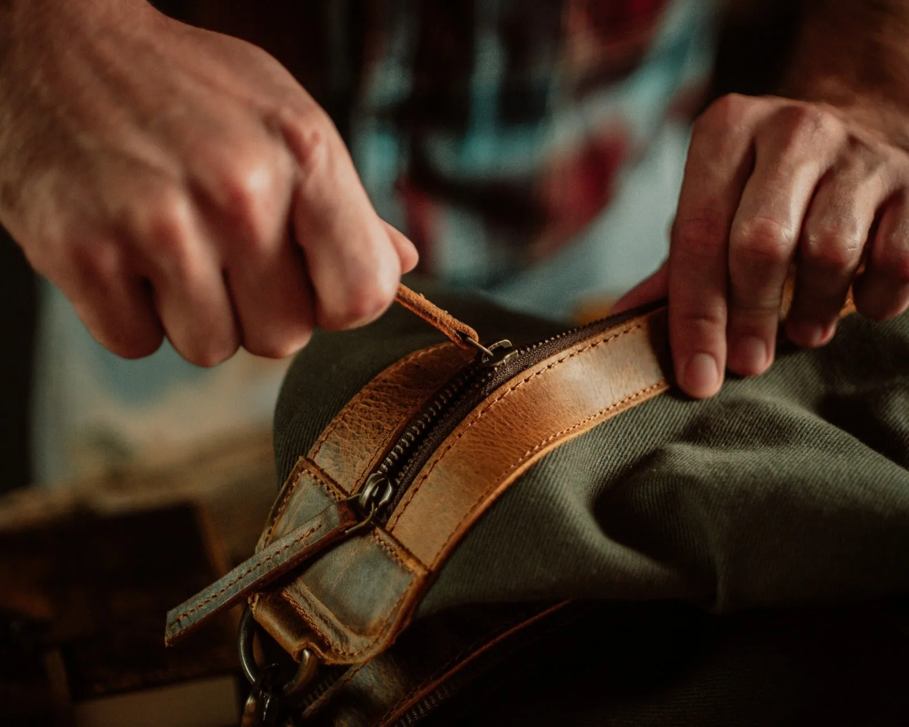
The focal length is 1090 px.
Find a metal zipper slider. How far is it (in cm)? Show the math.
Pixel: (371, 501)
Edges: (351, 534), (384, 476)
Size in the image = √((384 − 351)² + (534 − 476)²) = 67 px
Physical size ≈ 2.0 cm
Depth = focal length × physical size ÷ size in the image = 1090 × 2.0 ÷ 67 = 32.5 cm
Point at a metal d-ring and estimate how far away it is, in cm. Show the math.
Pixel: (257, 672)
Edges: (240, 637), (307, 684)
Size in the image = √((307 − 240)² + (684 − 637)²) = 82 px
Physical size ≈ 2.5 cm
Depth = focal length × physical size ÷ size in the image = 1090 × 2.5 ÷ 82 = 33.2 cm
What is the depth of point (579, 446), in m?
0.34
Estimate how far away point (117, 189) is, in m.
0.28
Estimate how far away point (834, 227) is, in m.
0.37
